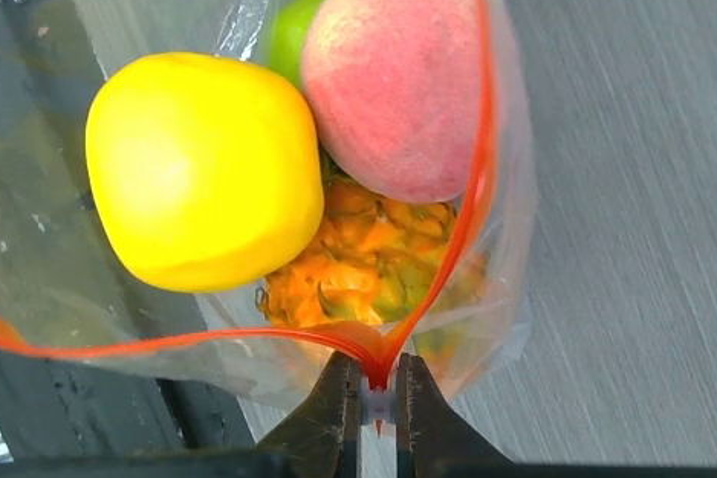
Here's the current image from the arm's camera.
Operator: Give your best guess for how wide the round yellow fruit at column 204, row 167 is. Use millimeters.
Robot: Approx. 67 millimeters.
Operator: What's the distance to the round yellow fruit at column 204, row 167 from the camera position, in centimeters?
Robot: Approx. 16.9 centimeters.
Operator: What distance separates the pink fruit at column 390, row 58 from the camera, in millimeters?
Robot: Approx. 182 millimeters.
